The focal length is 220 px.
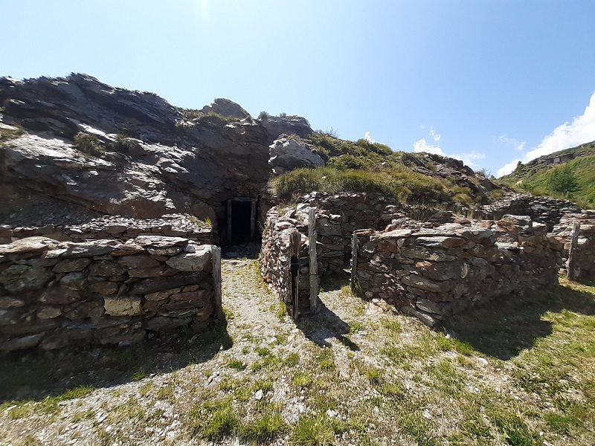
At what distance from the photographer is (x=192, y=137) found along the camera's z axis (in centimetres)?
1828

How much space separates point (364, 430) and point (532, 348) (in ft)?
13.7

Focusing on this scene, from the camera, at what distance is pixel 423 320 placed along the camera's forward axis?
5426mm

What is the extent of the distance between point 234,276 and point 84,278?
5.46 meters

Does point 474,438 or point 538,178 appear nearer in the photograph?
point 474,438

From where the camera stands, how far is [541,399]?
132 inches

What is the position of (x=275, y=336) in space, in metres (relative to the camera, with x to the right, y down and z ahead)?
(-0.51, 2.66, 5.25)

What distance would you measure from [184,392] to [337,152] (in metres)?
20.4

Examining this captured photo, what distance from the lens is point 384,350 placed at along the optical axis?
4574 mm

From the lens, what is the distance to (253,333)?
5.36 m

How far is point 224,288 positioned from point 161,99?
829 inches

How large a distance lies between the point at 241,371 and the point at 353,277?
4737mm

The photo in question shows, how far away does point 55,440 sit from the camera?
282 cm

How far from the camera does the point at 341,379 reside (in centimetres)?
385

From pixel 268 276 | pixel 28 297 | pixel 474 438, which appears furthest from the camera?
pixel 268 276

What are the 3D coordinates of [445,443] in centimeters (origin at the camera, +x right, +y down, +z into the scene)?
(186, 276, 280)

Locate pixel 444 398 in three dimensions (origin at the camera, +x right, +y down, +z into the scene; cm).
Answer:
(225, 269, 343)

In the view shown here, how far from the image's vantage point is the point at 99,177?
12.4 metres

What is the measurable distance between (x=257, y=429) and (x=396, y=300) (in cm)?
464

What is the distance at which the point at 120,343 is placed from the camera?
14.9 feet

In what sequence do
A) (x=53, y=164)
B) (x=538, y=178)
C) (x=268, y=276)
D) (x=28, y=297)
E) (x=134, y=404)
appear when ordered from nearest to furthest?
(x=134, y=404), (x=28, y=297), (x=268, y=276), (x=53, y=164), (x=538, y=178)

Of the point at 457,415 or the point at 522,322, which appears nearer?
the point at 457,415

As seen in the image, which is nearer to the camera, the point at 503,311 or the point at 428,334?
the point at 428,334
